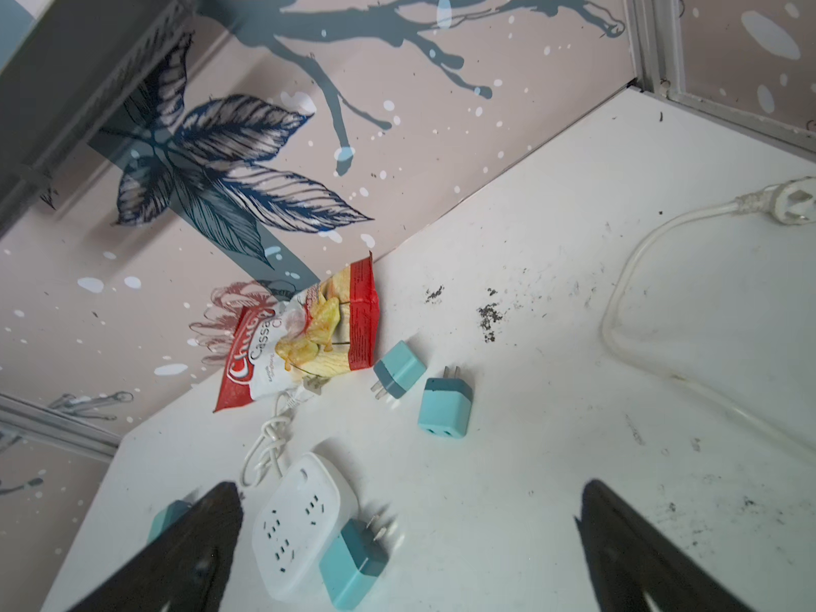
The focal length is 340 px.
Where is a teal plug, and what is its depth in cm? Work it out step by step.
Location: (355, 559)
Edges: (329, 547), (376, 578)
Span in pixels = √((376 − 329)² + (578 − 547)²) = 56 px
Real span ≈ 4.5 cm
Depth = focal length × real span / span in pixels = 340 × 4.5 / 56 = 27.3 cm
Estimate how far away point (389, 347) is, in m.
0.430
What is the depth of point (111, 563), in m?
0.509
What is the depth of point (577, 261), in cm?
34.5
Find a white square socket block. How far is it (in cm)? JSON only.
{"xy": [301, 519], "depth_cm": 32.0}
